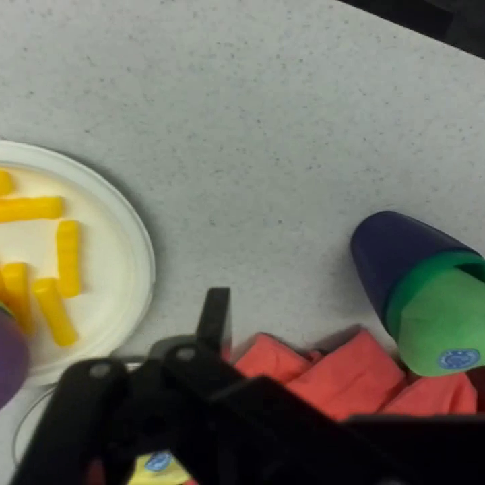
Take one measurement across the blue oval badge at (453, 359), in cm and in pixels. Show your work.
Actual size ≈ 2.3 cm
Opposite edges: (438, 359), (479, 359)
Apparent size = 479 - 438 = 41 px
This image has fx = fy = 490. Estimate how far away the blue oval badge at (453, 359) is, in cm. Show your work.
Depth = focal length * actual size / apparent size = 490 * 2.3 / 41 = 27.5 cm
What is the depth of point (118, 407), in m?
0.104
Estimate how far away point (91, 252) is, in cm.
32.1
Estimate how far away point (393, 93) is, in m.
0.329
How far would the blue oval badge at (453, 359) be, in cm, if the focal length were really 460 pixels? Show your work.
Depth = focal length * actual size / apparent size = 460 * 2.3 / 41 = 25.8 cm
